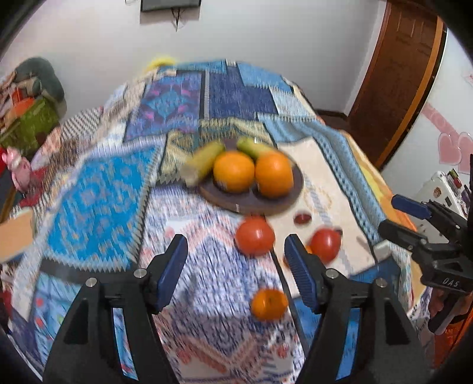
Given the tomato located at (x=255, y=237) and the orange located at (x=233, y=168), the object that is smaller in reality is the tomato.
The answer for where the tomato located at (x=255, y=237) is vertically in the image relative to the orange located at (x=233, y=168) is down.
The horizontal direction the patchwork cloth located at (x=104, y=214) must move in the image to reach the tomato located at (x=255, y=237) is right.
